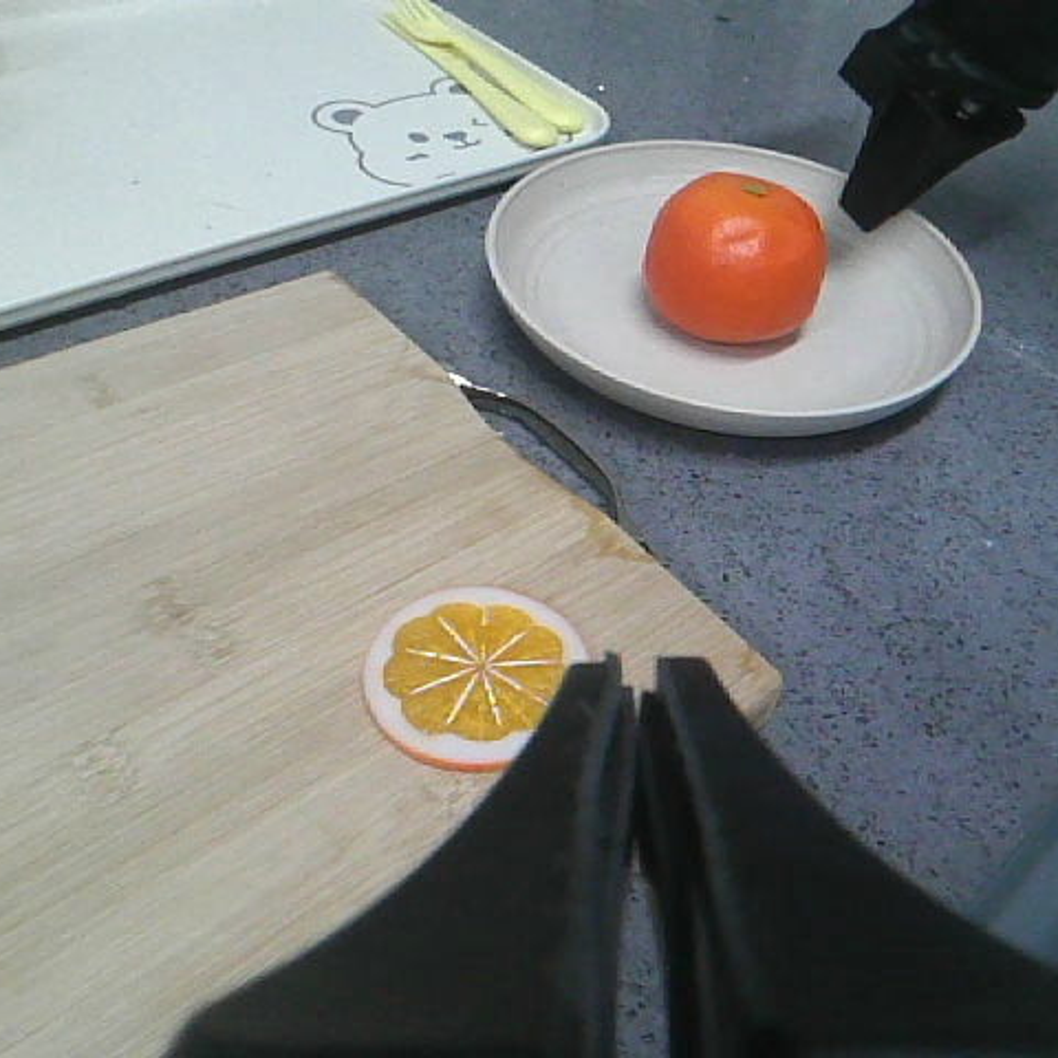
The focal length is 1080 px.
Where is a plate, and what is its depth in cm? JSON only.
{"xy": [891, 329], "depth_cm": 45.9}
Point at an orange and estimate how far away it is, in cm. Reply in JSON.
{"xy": [735, 252], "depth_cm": 40.0}
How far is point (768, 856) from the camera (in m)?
0.08
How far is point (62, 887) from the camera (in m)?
0.23
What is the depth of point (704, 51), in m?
0.66
